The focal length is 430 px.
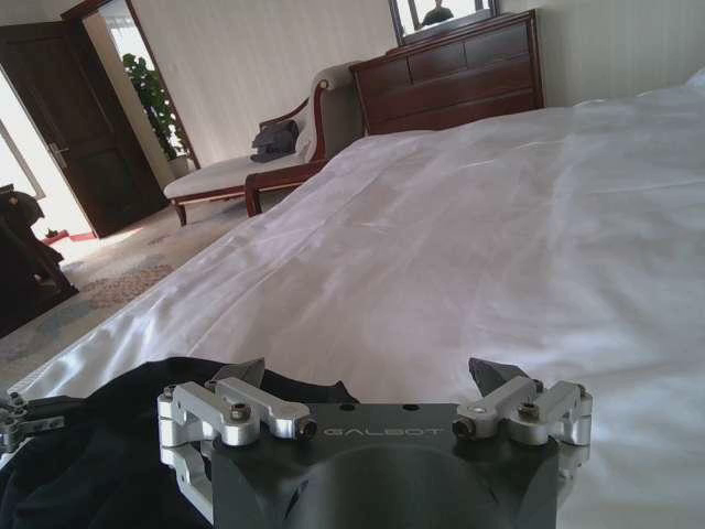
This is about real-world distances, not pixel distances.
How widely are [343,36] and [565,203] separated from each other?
124.53 inches

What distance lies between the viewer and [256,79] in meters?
3.711

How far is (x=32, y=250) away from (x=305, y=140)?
2.059m

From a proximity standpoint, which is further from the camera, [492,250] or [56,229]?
[56,229]

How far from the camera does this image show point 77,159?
4184mm

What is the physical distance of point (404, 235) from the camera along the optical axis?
2.200 ft

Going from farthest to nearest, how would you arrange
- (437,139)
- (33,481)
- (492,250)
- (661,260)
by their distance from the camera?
(437,139), (492,250), (661,260), (33,481)

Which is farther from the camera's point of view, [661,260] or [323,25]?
[323,25]

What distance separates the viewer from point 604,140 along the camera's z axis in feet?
2.596

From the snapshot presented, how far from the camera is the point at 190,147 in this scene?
4.369 m

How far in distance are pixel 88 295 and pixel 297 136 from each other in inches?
74.09

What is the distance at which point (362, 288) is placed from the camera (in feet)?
1.826

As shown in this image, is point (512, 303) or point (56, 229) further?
point (56, 229)

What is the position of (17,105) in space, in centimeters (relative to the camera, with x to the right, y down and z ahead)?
(-295.6, -145.2, 382.8)

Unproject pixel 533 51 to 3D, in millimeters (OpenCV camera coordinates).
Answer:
(1063, -1231, 2433)

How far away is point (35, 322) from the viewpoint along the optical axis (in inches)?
106.72

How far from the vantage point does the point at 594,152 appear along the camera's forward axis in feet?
2.435

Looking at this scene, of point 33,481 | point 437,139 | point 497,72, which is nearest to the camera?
point 33,481

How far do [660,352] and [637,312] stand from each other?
2.01 inches

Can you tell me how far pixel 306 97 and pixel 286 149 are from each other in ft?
1.941

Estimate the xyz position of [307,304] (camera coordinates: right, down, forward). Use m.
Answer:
(-0.050, 0.048, 0.556)

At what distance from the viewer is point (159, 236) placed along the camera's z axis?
3.812m

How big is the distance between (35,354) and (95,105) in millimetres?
3083
